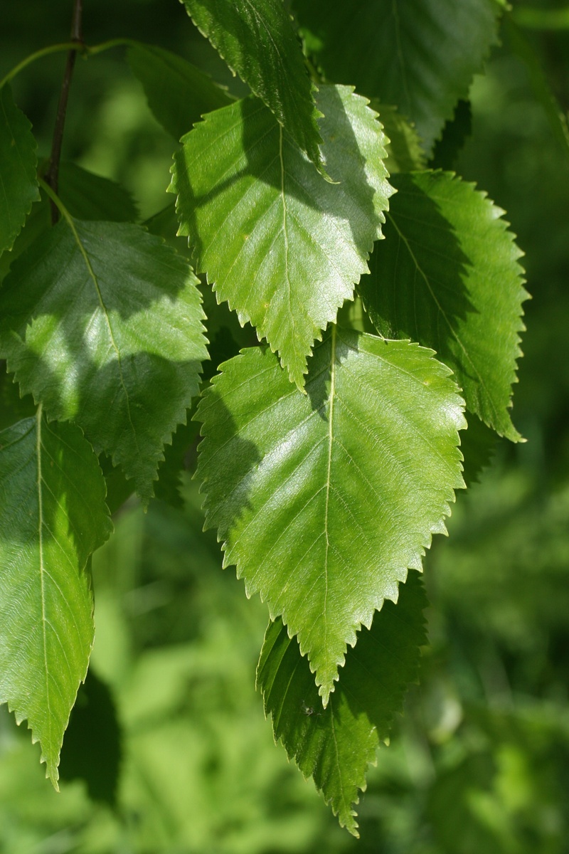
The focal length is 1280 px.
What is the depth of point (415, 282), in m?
0.194
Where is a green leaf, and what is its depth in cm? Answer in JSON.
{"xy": [329, 480], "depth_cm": 18.4}
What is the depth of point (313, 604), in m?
0.180
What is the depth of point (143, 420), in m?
0.182
